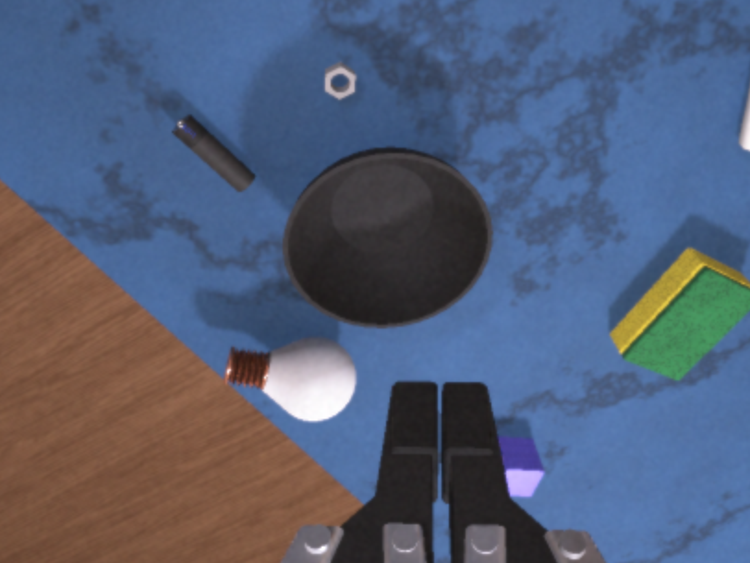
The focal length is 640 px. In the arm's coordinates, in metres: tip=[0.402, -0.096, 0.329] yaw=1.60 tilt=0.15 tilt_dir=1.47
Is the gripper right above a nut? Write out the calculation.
Nut: at (338, 91)
Where the gripper would land: (364, 64)
Offset right in the picture ≈ -0.015 m
Offset up in the picture ≈ -0.013 m
Picture right, in the arm's axes = (cos(yaw), sin(yaw)) = (cos(1.60), sin(1.60)) = (-0.029, 1.000)
Picture up, in the arm's axes = (-sin(yaw), cos(yaw)) = (-1.000, -0.029)
Move = offset right × picture right + offset up × picture up = -0.015 × (-0.029, 1.000) + (-0.013) × (-1.000, -0.029) = (0.013, -0.015) m
New position = tip + move = (0.402, -0.096) + (0.013, -0.015) = (0.415, -0.111) m
Length of the move = √(0.013² + (-0.015)²) = 0.01985 m
Lined up (within 0.02 m)? 0.01985 < 0.02, so yes
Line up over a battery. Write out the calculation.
Battery: at (213, 154)
Where the gripper would land: (364, 64)
Offset right in the picture ≈ -0.086 m
Offset up in the picture ≈ -0.042 m
Picture right, in the arm's axes = (cos(yaw), sin(yaw)) = (cos(1.60), sin(1.60)) = (-0.029, 1.000)
Picture up, in the arm's axes = (-sin(yaw), cos(yaw)) = (-1.000, -0.029)
Move = offset right × picture right + offset up × picture up = -0.086 × (-0.029, 1.000) + (-0.042) × (-1.000, -0.029) = (0.044, -0.085) m
New position = tip + move = (0.402, -0.096) + (0.044, -0.085) = (0.446, -0.181) m
Length of the move = √(0.044² + (-0.085)²) = 0.096 m
Lined up before moving (within 0.02 m)? 0.096 ≥ 0.02, so no
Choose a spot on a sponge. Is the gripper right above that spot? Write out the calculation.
Sponge: at (684, 314)
Where the gripper would land: (364, 64)
Offset right in the picture ≈ 0.219 m
Offset up in the picture ≈ -0.179 m
Picture right, in the arm's axes = (cos(yaw), sin(yaw)) = (cos(1.60), sin(1.60)) = (-0.029, 1.000)
Picture up, in the arm's axes = (-sin(yaw), cos(yaw)) = (-1.000, -0.029)
Move = offset right × picture right + offset up × picture up = 0.219 × (-0.029, 1.000) + (-0.179) × (-1.000, -0.029) = (0.173, 0.224) m
New position = tip + move = (0.402, -0.096) + (0.173, 0.224) = (0.575, 0.128) m
Length of the move = √(0.173² + 0.224²) = 0.283 m
Lined up (within 0.02 m)? 0.283 ≥ 0.02, so no
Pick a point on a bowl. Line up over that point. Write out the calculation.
Bowl: at (387, 239)
Where the gripper would land: (364, 64)
Offset right in the picture ≈ 0.011 m
Offset up in the picture ≈ -0.114 m
Picture right, in the arm's axes = (cos(yaw), sin(yaw)) = (cos(1.60), sin(1.60)) = (-0.029, 1.000)
Picture up, in the arm's axes = (-sin(yaw), cos(yaw)) = (-1.000, -0.029)
Move = offset right × picture right + offset up × picture up = 0.011 × (-0.029, 1.000) + (-0.114) × (-1.000, -0.029) = (0.114, 0.014) m
New position = tip + move = (0.402, -0.096) + (0.114, 0.014) = (0.516, -0.082) m
Length of the move = √(0.114² + 0.014²) = 0.115 m
Lined up before moving (within 0.02 m)? 0.115 ≥ 0.02, so no
